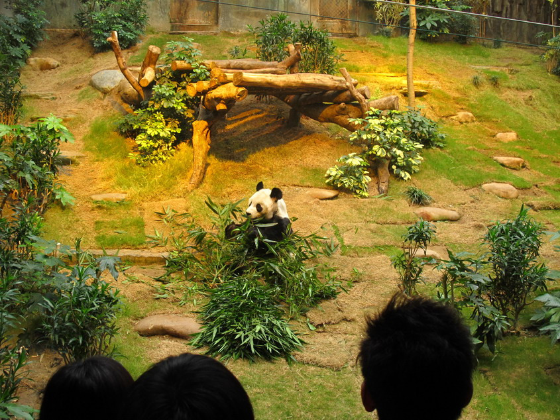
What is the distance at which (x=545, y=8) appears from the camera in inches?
651

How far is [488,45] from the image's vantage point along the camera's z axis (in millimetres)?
15328

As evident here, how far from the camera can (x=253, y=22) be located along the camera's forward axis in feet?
48.3

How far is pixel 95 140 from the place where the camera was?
30.6 feet

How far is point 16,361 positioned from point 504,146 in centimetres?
1013

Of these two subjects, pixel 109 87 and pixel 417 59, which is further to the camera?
pixel 417 59

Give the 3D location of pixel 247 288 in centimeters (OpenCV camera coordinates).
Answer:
(-34, 82, 531)

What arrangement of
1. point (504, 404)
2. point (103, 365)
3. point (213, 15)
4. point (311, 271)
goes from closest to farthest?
point (103, 365) → point (504, 404) → point (311, 271) → point (213, 15)

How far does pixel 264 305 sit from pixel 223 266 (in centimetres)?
100

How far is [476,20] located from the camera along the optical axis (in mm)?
15227

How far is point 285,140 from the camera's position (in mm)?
10094

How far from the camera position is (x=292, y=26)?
34.8 feet

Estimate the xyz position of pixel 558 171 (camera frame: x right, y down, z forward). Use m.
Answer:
(5.52, -0.76, 10.12)

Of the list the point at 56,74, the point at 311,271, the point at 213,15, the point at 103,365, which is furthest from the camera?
the point at 213,15

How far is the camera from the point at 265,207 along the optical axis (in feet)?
20.8

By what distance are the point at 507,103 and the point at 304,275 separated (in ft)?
30.6

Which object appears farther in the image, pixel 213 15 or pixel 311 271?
pixel 213 15

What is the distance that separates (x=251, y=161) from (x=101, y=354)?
581 cm

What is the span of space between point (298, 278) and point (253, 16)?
11.2 m

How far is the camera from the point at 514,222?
5027 millimetres

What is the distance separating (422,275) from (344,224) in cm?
186

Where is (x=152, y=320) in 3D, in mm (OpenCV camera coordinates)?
(-1261, 1093, 5055)

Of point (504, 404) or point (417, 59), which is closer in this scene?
point (504, 404)
